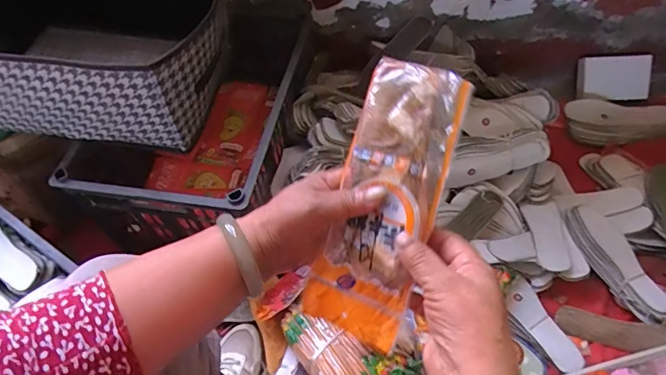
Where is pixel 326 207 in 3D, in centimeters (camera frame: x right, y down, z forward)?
(-0.5, 1.5, 34.9)

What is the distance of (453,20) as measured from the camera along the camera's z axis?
1004mm

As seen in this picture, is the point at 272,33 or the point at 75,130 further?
the point at 272,33

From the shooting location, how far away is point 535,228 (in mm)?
894

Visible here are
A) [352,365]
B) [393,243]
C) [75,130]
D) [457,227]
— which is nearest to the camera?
[393,243]

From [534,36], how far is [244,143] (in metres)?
0.718

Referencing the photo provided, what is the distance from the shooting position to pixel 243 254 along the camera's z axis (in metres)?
0.366

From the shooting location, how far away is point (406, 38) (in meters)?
1.007

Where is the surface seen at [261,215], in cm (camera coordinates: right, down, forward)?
(-5.9, 2.3, 37.1)

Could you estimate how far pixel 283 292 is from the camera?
0.780m

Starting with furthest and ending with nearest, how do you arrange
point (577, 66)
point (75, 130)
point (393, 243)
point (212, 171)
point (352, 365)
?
point (577, 66) → point (212, 171) → point (75, 130) → point (352, 365) → point (393, 243)

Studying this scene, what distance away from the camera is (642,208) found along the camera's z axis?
2.890 feet

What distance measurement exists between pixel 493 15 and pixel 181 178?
77.4 centimetres

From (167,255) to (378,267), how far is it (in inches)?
6.60

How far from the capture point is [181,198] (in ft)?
2.284

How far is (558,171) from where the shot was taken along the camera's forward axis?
3.020 feet

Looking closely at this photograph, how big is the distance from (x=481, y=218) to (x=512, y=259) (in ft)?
0.300

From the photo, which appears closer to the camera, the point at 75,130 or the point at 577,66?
the point at 75,130

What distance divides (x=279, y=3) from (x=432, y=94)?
717 mm

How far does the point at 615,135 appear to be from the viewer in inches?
40.59

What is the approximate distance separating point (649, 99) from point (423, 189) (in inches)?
41.40

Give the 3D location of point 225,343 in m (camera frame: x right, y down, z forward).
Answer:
(-0.192, 0.279, 0.806)

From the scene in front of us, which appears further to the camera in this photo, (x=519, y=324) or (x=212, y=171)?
(x=212, y=171)
